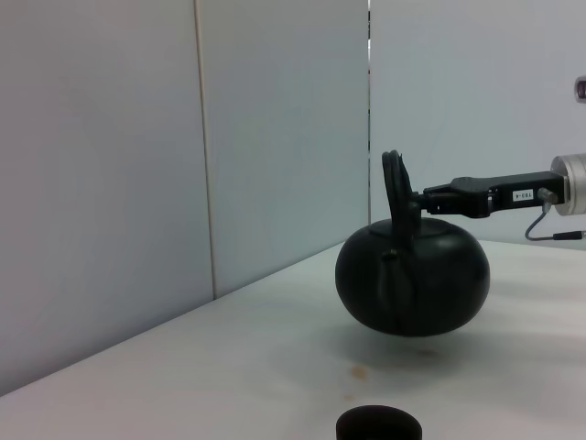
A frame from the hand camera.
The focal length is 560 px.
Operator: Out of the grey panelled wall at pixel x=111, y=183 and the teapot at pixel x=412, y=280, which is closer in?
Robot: teapot
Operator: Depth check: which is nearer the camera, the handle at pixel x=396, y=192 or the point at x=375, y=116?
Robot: handle at pixel x=396, y=192
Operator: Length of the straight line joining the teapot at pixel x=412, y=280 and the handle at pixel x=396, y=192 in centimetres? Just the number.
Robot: 6.9
